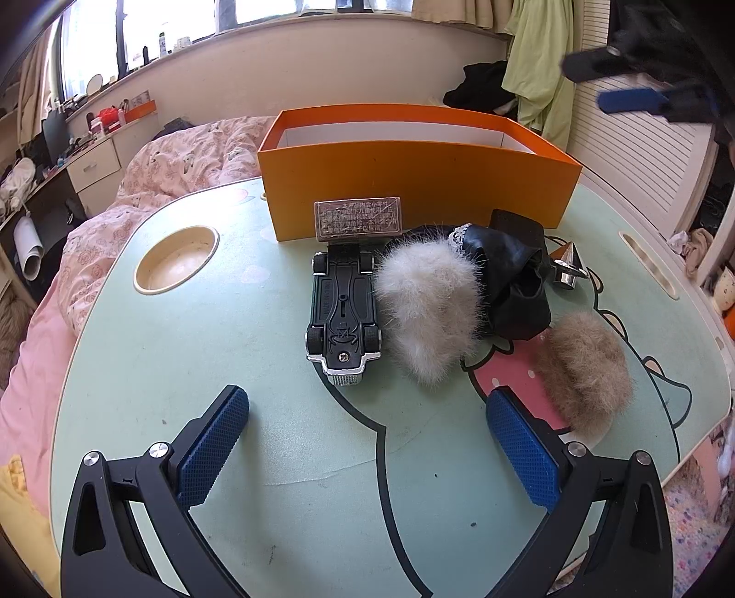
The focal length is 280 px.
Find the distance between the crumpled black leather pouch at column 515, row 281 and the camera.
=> 4 inches.
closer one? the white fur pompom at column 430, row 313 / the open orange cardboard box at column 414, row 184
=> The white fur pompom.
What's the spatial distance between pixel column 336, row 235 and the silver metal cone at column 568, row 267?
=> 5 inches.
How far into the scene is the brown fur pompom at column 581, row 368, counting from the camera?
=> 3 inches.
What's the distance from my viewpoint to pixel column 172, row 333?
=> 5 inches.
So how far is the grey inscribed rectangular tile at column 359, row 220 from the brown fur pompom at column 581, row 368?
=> 5 inches.
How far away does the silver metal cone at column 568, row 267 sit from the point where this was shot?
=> 6 inches.
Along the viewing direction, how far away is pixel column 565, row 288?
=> 6 inches.
